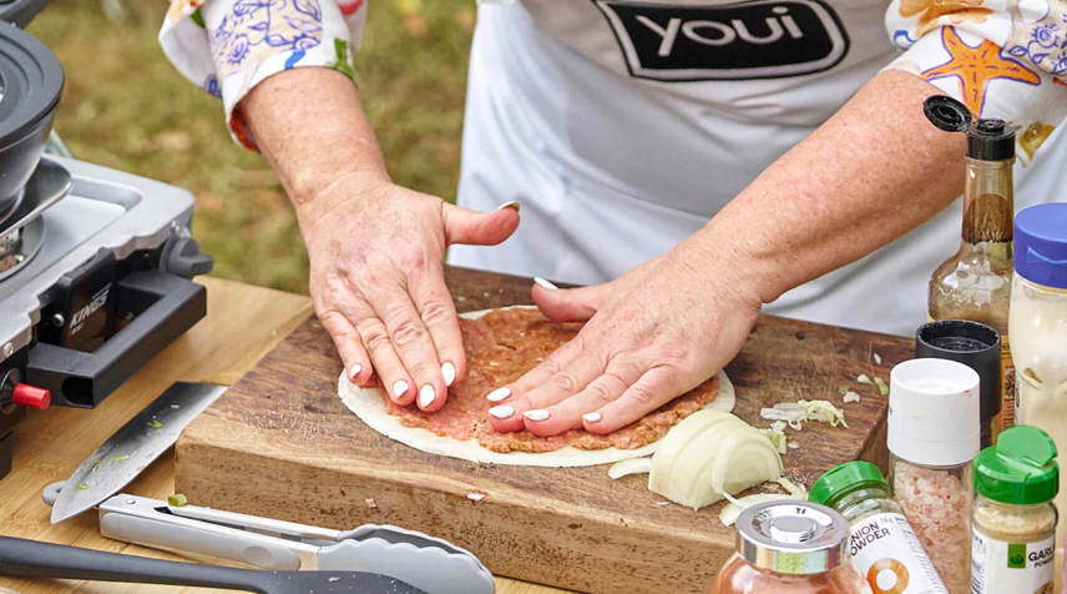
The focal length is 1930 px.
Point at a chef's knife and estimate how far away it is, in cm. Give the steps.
Location: (133, 447)
Edges: (52, 517), (215, 384)
Size in the image = sqrt((215 - 52)^2 + (517 - 384)^2) = 210 px
Real size ≈ 13.4 cm
Depth = focal length * real size / size in the image = 1930 * 13.4 / 210 = 123.2 cm
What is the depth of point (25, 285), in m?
1.23
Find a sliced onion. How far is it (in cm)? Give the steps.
Location: (712, 459)
Edges: (648, 474), (774, 447)
Size in the image = sqrt((774 - 648)^2 + (474 - 447)^2) = 129 px
Real size ≈ 7.6 cm
Depth = focal length * real size / size in the image = 1930 * 7.6 / 129 = 113.7 cm
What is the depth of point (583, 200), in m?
1.60
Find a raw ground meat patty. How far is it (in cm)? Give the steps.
Location: (514, 358)
Edges: (379, 391), (711, 401)
Size in the image = sqrt((711 - 379)^2 + (401 - 391)^2) = 332 px
Real size ≈ 22.2 cm
Depth = focal length * real size / size in the image = 1930 * 22.2 / 332 = 129.1 cm
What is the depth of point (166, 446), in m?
1.24
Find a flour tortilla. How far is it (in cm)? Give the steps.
Location: (473, 448)
Edges: (342, 399), (727, 411)
Size in the image = sqrt((727 - 342)^2 + (411 - 399)^2) = 385 px
Real size ≈ 24.3 cm
Depth = focal length * real size / size in the image = 1930 * 24.3 / 385 = 121.8 cm
